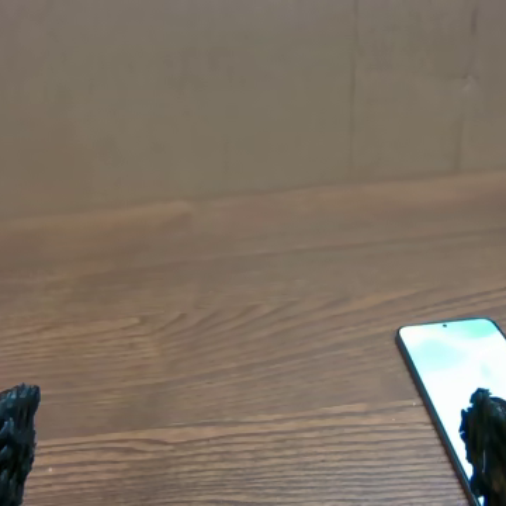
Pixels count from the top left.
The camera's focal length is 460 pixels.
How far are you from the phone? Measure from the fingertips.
Approximately 27.7 cm
